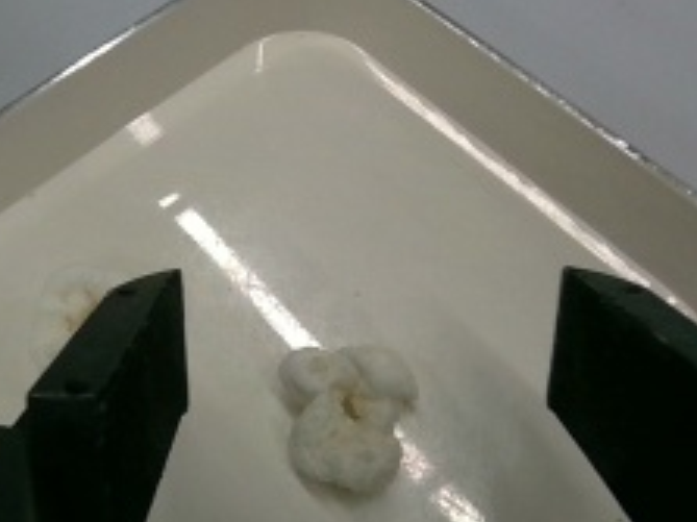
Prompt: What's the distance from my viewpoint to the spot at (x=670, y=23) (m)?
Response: approx. 0.17 m

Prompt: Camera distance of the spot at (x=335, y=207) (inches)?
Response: approx. 6 in

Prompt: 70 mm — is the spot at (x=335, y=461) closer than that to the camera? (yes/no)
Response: no

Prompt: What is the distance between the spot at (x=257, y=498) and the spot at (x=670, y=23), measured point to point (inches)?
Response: approx. 6 in

